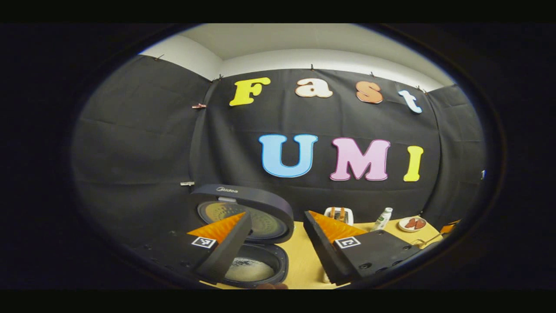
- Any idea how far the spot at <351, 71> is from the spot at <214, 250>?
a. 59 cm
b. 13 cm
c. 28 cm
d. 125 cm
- d
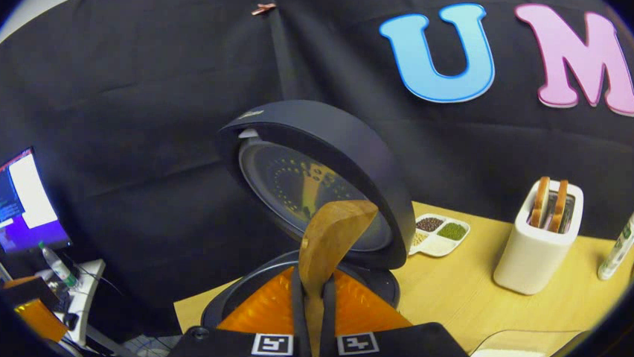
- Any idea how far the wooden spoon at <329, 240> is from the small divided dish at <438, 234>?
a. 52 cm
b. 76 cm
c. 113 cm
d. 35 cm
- a
